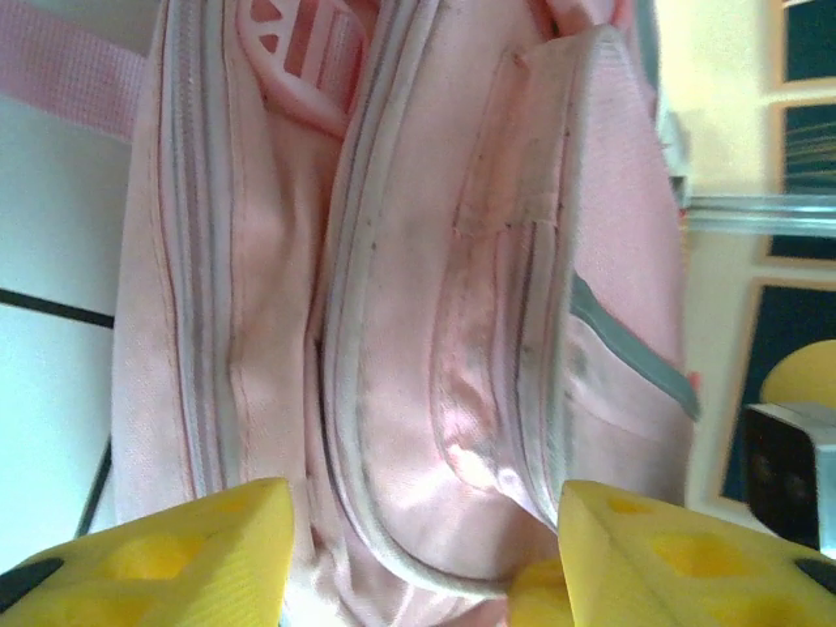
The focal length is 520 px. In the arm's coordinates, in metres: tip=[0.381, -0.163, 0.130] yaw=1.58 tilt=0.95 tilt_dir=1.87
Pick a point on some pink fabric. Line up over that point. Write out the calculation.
Pink fabric: pixel (68, 72)
Going straight down, the gripper lands at: (121, 373)
Offset right in the image ~ -0.004 m
Offset up in the image ~ 0.088 m
Image right, in the arm's axes = (cos(yaw), sin(yaw)) = (cos(1.58), sin(1.58)) = (-0.009, 1.000)
Image up, in the arm's axes = (-sin(yaw), cos(yaw)) = (-1.000, -0.009)
Move = offset right * image right + offset up * image up = -0.004 * (-0.009, 1.000) + 0.088 * (-1.000, -0.009) = (-0.088, -0.005) m
Goal = tip + move = (0.381, -0.163) + (-0.088, -0.005) = (0.293, -0.168) m
Length of the move = sqrt((-0.088)**2 + (-0.005)**2) = 0.088 m
Already lined up (within 0.02 m)? 0.088 >= 0.02, so no
